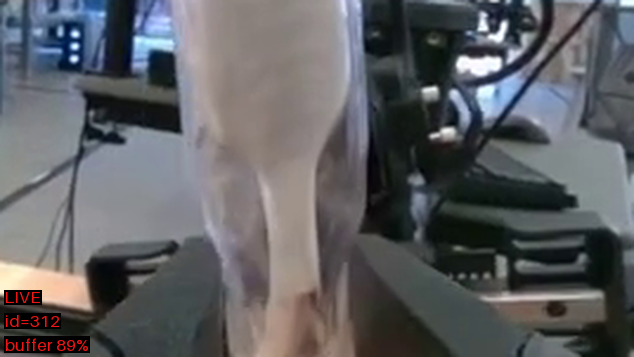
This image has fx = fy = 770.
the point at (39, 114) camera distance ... 4.90 m
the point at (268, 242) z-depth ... 0.10 m
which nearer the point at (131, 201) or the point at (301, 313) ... the point at (301, 313)
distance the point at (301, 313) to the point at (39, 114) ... 5.16 m
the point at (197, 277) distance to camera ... 0.09 m
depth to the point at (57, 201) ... 3.48 m
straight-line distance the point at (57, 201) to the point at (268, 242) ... 3.60 m
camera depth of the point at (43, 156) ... 4.11 m
